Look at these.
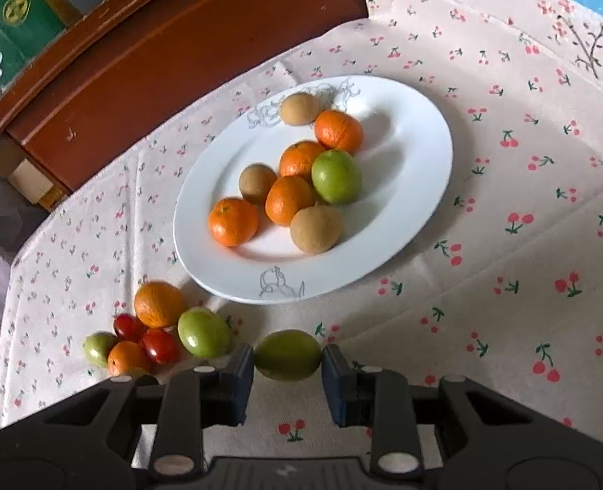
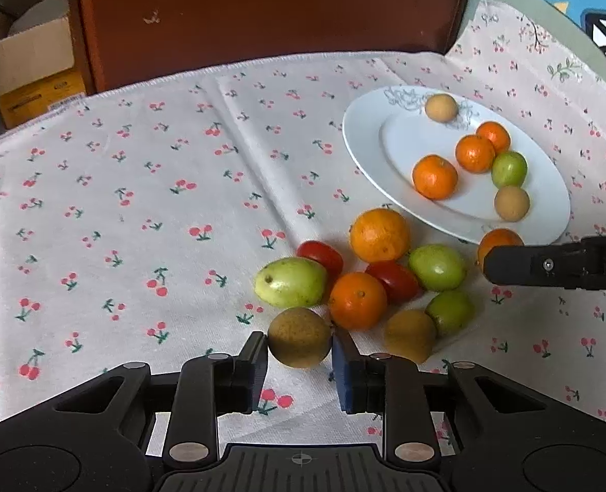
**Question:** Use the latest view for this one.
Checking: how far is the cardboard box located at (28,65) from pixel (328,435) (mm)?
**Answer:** about 494 millimeters

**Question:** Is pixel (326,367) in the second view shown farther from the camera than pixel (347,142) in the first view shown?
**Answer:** no

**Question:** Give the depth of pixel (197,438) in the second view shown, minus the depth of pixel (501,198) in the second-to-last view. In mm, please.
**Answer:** -130 millimeters

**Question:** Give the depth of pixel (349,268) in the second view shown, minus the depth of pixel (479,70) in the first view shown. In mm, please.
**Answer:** -34 millimeters

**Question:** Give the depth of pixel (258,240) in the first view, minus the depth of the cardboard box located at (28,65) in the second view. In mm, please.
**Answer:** -93 millimeters

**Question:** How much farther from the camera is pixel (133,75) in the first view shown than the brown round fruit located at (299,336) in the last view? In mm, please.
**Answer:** 209 millimeters

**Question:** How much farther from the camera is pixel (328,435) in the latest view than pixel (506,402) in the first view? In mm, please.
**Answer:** 90 millimeters

